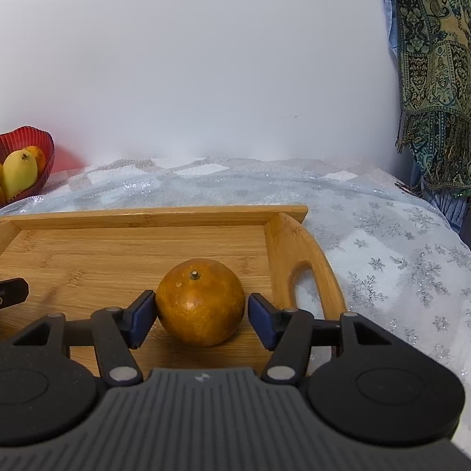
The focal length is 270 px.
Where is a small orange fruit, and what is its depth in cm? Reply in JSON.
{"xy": [199, 296], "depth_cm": 14.1}
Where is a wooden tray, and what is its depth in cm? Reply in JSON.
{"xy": [82, 262], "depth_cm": 23.9}
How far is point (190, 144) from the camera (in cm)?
53.7
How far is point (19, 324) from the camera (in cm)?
17.9
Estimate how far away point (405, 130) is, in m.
0.381
